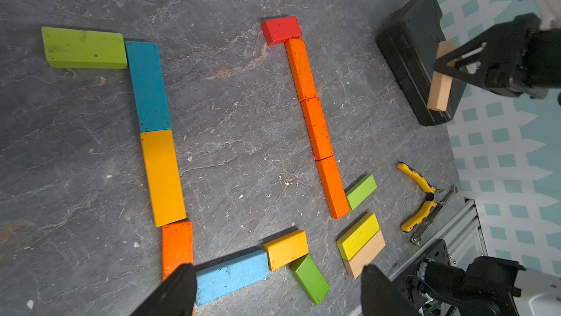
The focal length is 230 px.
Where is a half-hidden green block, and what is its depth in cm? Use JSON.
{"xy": [75, 48], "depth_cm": 20.7}
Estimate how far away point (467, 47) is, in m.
0.302
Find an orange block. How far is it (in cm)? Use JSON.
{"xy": [328, 170], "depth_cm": 34.8}
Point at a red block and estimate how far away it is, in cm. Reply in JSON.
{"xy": [279, 28], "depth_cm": 33.4}
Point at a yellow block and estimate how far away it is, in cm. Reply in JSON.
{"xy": [158, 148], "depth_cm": 23.2}
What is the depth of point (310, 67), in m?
0.375
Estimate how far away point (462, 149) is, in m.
0.615
